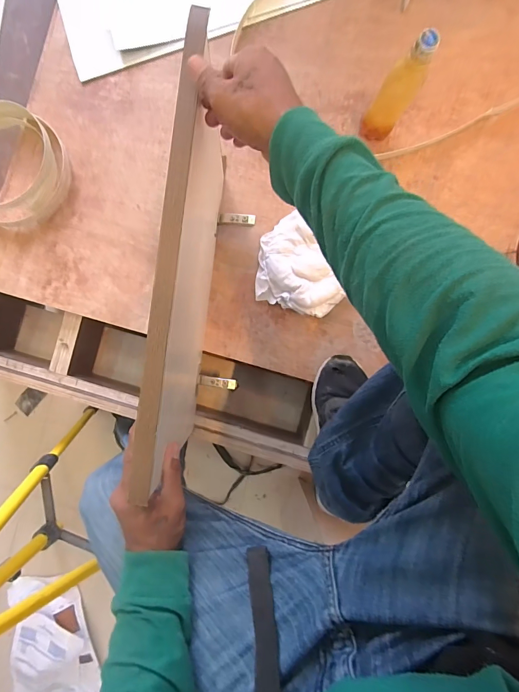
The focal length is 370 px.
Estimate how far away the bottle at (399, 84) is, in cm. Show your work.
Edge pixels: (437, 31), (365, 139)
Actual size: about 21.0 cm
Size in the image = sqrt((437 - 365)^2 + (139 - 31)^2) = 130 px
Distance from the camera = focal length * actual size / size in the image = 370 * 21.0 / 130 = 59.8 cm
